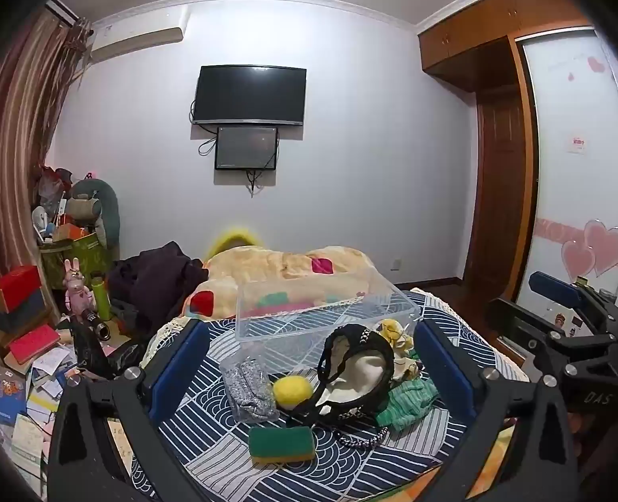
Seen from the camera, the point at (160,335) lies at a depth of 40 cm.
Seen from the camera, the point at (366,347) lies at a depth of 24 cm.
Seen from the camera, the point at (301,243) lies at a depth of 177 cm.
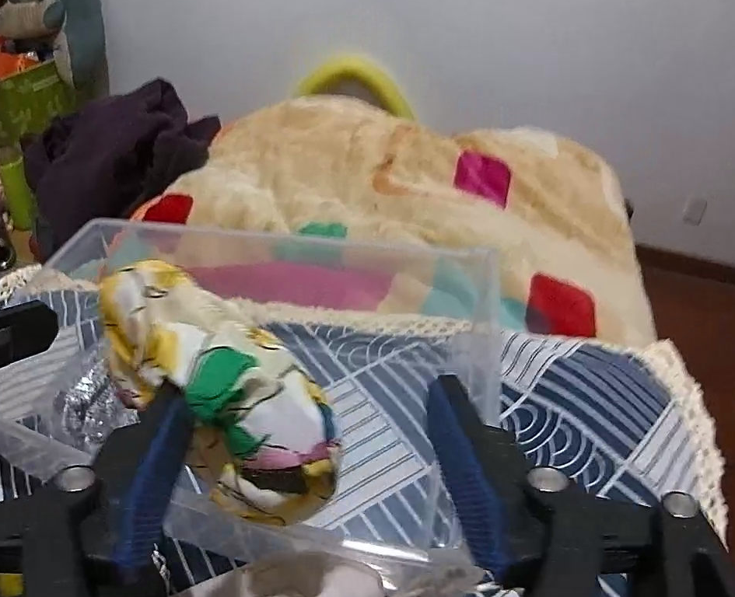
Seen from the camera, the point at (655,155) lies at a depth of 136 cm.
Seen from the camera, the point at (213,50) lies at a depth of 138 cm.
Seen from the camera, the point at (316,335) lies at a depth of 30 cm.
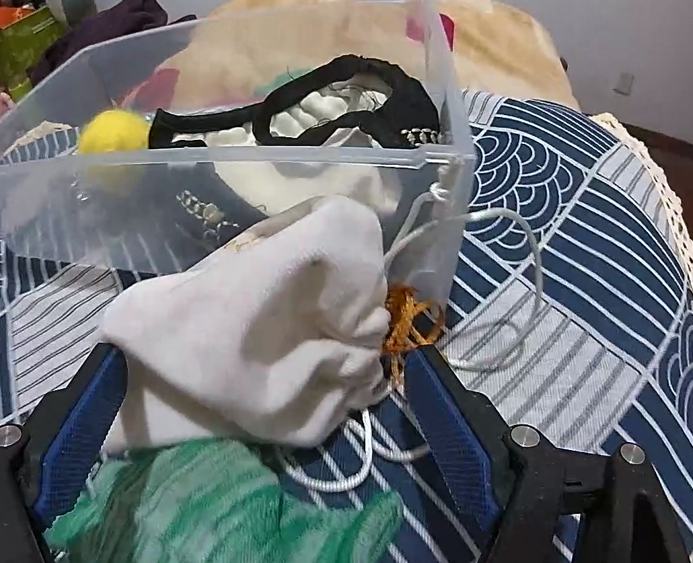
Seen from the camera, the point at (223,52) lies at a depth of 24 cm.
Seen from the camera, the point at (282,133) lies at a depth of 19 cm.
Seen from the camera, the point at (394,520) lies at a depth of 11 cm.
